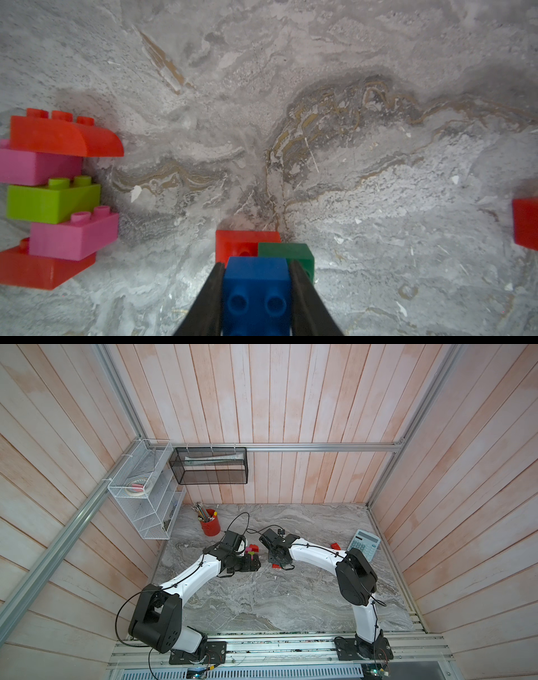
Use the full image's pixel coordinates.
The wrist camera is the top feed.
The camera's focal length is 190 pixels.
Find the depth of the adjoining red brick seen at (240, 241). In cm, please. 12.6 cm.
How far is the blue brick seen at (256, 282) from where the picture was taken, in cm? 7.6 cm.
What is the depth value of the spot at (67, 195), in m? 0.118 m.
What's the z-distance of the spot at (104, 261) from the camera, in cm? 14.7 cm.
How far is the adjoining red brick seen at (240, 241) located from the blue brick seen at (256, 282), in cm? 5.2 cm.
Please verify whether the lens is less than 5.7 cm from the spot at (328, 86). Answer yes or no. No.
